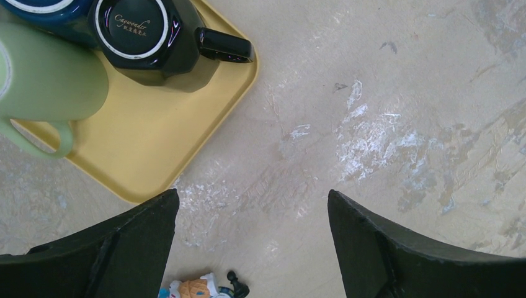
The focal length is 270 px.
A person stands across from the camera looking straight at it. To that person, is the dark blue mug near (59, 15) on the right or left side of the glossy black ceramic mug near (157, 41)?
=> right
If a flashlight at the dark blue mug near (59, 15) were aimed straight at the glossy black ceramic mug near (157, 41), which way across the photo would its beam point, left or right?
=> right
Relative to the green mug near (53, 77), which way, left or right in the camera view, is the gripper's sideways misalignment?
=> right
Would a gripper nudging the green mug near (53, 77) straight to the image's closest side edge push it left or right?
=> left
